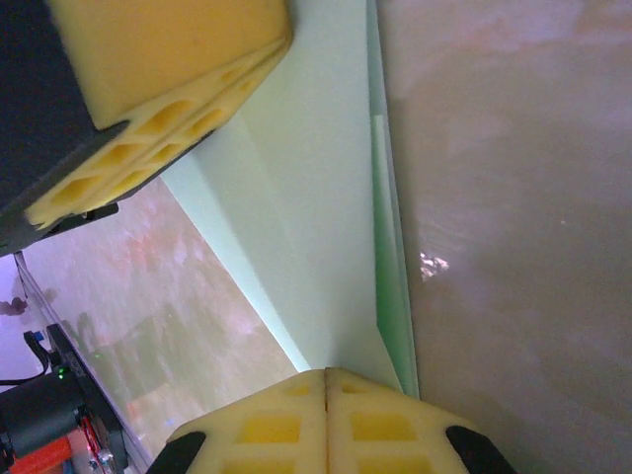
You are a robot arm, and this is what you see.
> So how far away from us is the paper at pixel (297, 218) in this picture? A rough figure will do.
Approximately 90 mm
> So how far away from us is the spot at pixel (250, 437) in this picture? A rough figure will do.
Approximately 70 mm
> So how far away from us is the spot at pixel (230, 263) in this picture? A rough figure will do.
Approximately 118 mm
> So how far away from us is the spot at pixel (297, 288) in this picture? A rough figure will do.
Approximately 97 mm
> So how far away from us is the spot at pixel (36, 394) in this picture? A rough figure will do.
Approximately 349 mm
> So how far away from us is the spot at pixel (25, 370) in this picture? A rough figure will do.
Approximately 640 mm
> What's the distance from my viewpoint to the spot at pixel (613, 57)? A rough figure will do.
Approximately 44 mm
